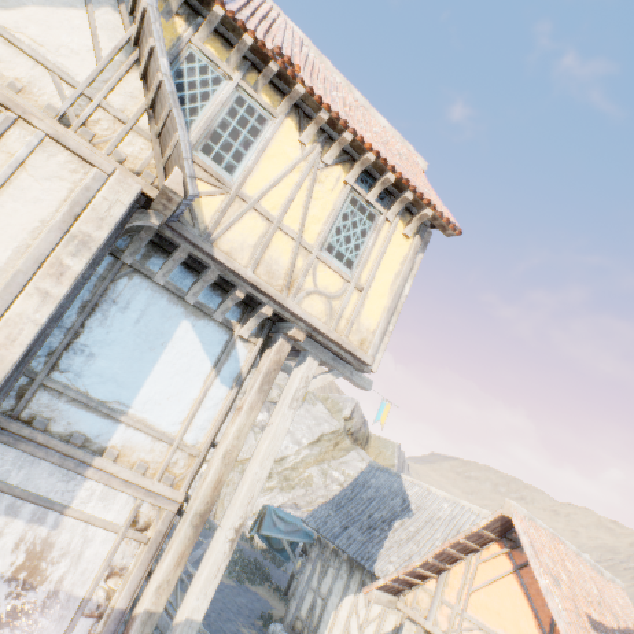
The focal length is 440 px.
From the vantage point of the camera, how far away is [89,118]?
4.78 meters

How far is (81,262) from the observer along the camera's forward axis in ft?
14.8

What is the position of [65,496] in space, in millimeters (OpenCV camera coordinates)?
(-3118, 2176, 5509)

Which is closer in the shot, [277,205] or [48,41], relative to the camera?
[48,41]

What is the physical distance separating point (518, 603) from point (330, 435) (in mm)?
31854

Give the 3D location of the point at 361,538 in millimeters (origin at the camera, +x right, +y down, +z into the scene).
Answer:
(1399, 7125, 15408)

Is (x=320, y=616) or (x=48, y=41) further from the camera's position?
(x=320, y=616)

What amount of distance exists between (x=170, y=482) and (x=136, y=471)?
511 mm

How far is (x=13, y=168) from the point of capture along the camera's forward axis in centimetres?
418

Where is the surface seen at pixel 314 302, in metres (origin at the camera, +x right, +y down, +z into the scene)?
(-0.05, -0.26, 6.87)

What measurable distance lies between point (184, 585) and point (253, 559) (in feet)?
59.4

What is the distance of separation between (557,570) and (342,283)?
798 cm

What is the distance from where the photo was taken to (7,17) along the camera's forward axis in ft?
14.3

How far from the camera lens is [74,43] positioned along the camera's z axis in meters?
4.70

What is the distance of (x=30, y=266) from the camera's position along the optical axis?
4.25 meters

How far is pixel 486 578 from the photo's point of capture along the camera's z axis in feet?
34.2

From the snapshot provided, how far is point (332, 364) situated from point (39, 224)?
484 cm

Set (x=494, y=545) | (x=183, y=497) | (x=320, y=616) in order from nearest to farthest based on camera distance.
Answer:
1. (x=183, y=497)
2. (x=494, y=545)
3. (x=320, y=616)

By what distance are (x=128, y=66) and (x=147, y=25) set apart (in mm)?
615

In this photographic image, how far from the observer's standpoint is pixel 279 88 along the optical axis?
6.45 meters

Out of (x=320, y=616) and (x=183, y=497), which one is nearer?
(x=183, y=497)

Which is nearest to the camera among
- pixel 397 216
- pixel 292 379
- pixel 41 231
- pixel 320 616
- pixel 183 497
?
pixel 41 231

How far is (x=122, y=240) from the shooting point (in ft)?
19.1
